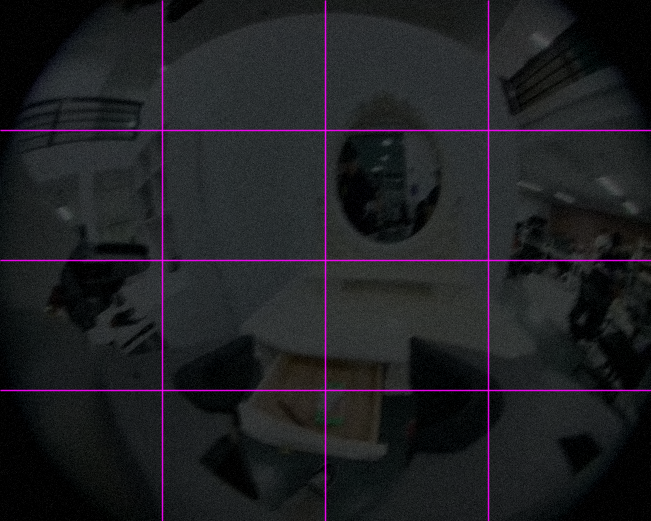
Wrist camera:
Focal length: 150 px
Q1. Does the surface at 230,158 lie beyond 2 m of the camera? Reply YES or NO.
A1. NO

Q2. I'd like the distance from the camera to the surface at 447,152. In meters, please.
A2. 0.469

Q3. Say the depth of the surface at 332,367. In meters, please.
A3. 0.477

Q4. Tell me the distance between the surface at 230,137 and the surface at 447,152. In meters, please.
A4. 1.180

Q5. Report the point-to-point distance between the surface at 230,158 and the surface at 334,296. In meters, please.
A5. 1.025

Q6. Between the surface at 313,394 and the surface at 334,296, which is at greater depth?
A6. surface at 334,296

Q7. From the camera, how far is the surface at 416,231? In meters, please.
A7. 0.640

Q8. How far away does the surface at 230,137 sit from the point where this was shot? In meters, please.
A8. 0.702

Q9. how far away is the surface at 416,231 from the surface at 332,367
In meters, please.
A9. 0.663

